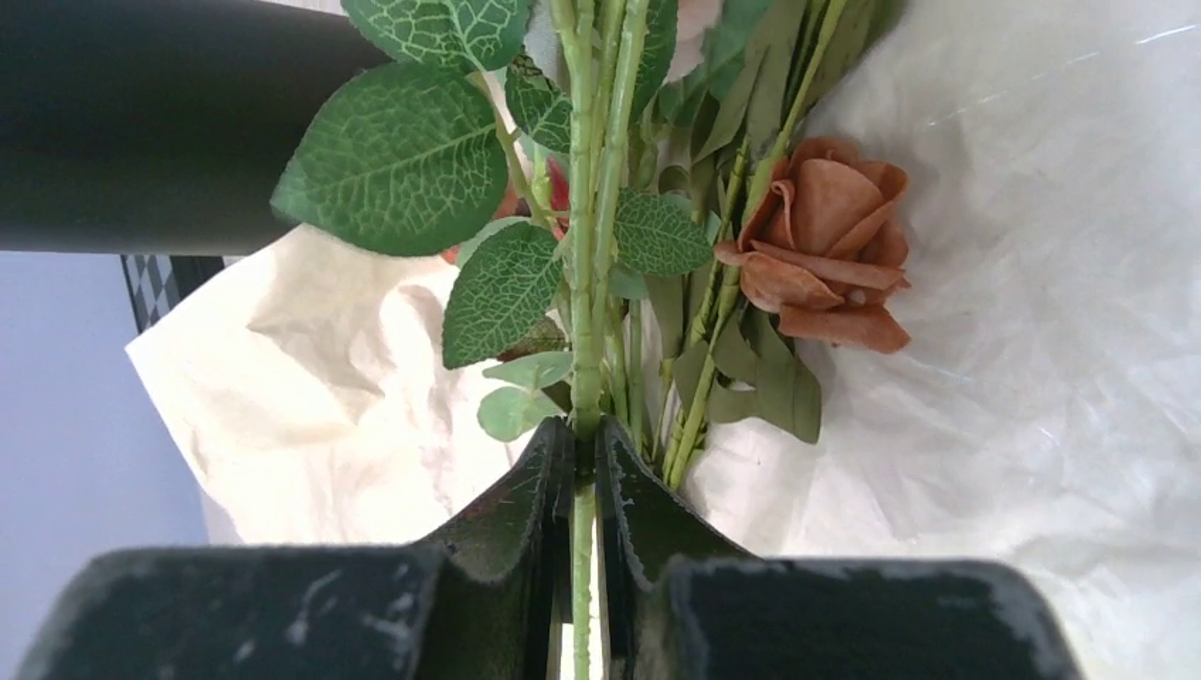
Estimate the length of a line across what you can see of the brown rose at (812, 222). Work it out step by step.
Actual span ≈ 4.7 cm
Endpoints: (812, 139), (812, 339)
Span in pixels = 339 - 139 = 200 px
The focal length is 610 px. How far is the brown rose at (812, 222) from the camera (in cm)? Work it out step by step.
Distance = focal length × actual span / span in pixels = 610 × 4.7 / 200 = 14.3 cm
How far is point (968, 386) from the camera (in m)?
0.144
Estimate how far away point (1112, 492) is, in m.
0.128
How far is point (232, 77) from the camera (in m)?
0.187
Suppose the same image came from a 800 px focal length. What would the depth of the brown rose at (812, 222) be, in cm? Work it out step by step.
Distance = focal length × actual span / span in pixels = 800 × 4.7 / 200 = 18.8 cm
